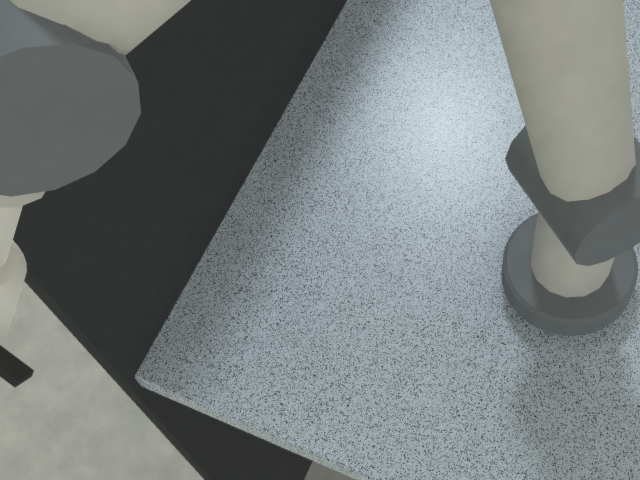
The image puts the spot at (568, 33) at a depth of 53 cm.
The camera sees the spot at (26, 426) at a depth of 188 cm.
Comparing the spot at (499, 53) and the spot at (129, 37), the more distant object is the spot at (499, 53).
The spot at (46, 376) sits 193 cm from the camera.
